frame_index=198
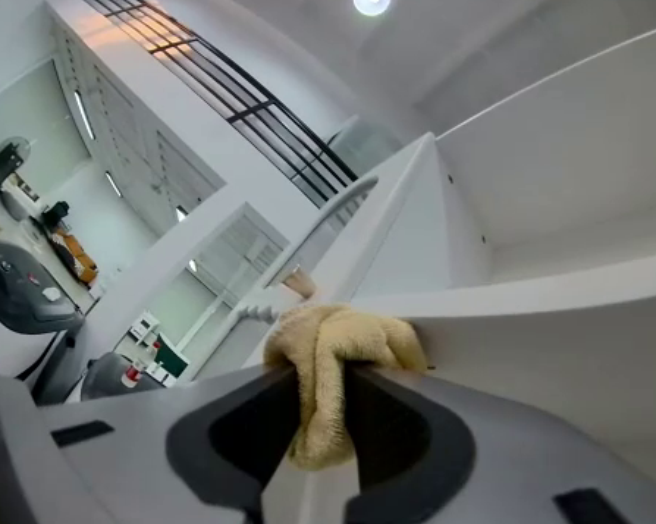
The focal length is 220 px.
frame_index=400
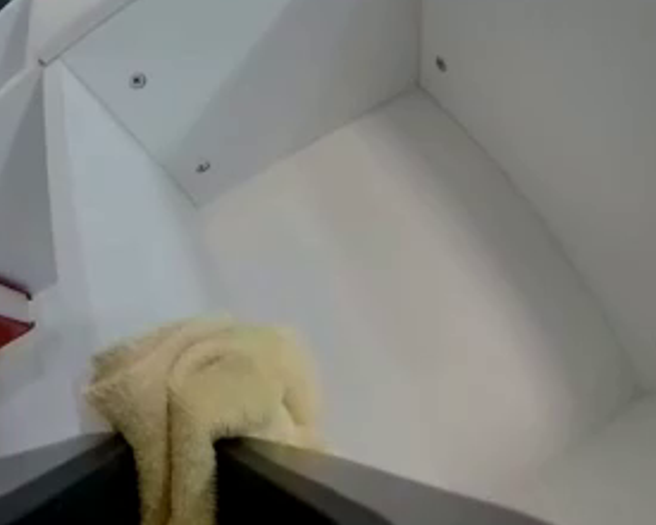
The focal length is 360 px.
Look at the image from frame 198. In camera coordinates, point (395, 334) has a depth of 11 cm.
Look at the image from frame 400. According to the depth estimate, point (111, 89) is 23 cm from the camera.
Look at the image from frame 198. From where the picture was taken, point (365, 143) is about 315 cm away.
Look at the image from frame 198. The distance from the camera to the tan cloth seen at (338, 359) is 10 cm.
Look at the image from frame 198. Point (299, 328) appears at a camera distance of 10 cm.
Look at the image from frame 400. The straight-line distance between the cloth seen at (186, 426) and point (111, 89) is 26 cm.
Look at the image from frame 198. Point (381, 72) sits 238 cm from the camera.
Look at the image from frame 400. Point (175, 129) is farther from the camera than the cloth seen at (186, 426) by 20 cm.
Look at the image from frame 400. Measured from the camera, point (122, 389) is 9 cm away.
